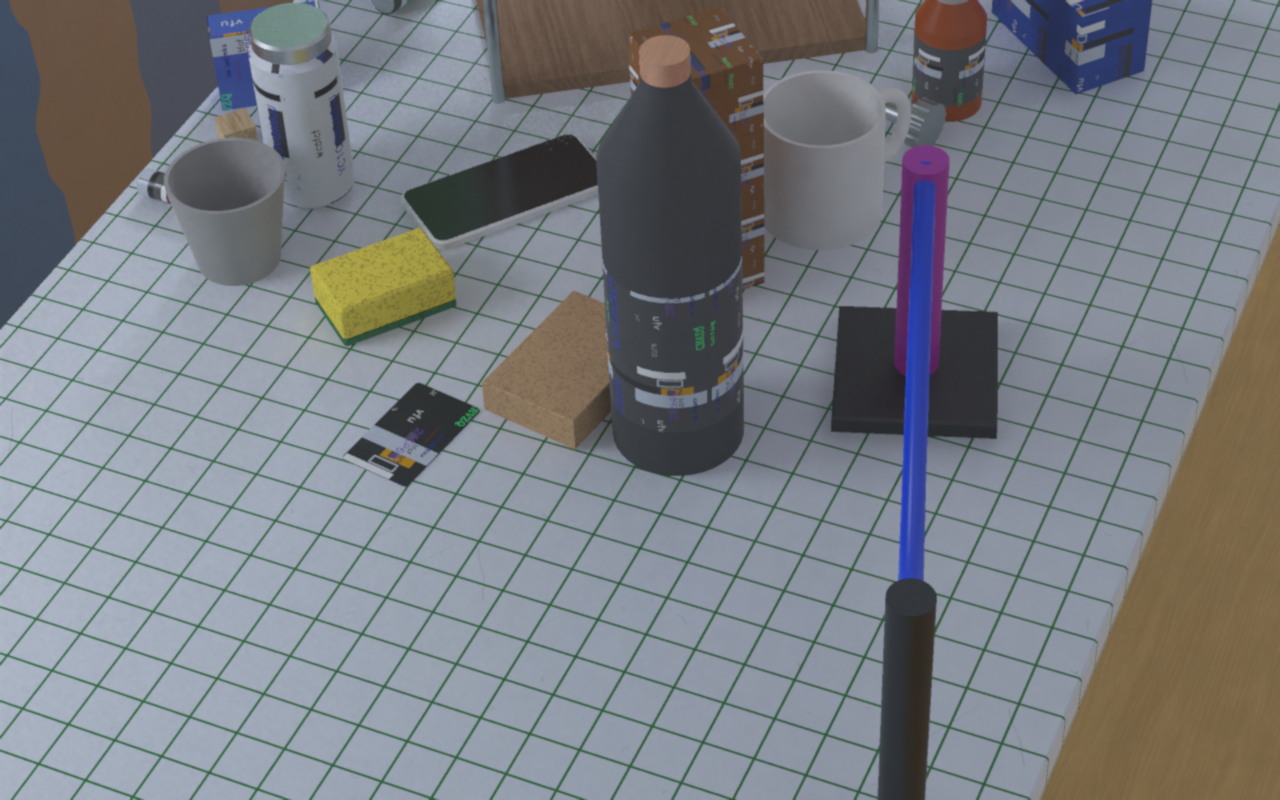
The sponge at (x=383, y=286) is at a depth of 6 feet.
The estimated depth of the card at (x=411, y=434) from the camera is 6 feet.
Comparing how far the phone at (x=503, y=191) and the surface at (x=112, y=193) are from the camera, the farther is the surface at (x=112, y=193).
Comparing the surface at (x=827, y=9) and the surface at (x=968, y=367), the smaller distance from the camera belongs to the surface at (x=968, y=367).
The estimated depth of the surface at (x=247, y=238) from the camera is 6 feet.
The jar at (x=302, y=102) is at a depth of 6 feet.
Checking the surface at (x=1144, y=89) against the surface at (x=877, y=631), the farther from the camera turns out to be the surface at (x=1144, y=89).
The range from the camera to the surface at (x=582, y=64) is 7 feet.
